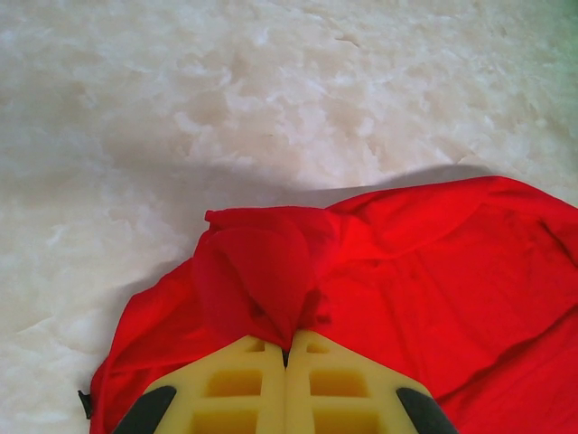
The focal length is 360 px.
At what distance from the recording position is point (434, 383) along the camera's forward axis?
29.6 cm

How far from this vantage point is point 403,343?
0.979 feet

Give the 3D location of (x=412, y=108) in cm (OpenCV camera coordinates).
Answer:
(13.8, -12.0, 37.8)

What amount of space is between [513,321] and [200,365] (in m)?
0.35

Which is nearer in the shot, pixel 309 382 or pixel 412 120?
pixel 309 382

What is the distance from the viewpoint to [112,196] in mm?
278

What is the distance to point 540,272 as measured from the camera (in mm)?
355

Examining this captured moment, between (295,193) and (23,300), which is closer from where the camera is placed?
(23,300)

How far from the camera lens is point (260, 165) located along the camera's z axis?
31.6cm

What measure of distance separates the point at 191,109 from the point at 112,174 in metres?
0.09

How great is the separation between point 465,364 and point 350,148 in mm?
219

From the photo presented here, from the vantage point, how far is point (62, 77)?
0.29m

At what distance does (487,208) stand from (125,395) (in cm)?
35.8

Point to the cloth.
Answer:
(262, 280)

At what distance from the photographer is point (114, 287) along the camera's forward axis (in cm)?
26.1

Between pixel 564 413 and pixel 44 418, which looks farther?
pixel 564 413

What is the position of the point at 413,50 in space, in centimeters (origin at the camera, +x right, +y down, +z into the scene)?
(14.8, -19.3, 40.2)

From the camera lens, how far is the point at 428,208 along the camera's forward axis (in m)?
0.32
